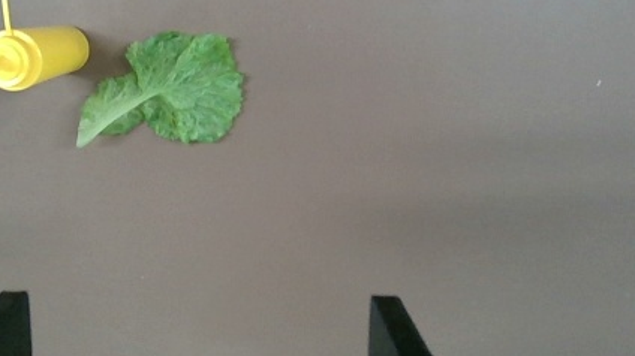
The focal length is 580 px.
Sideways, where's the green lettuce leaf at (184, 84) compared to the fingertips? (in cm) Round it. 4 centimeters left
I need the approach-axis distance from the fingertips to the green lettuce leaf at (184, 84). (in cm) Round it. 41 centimeters
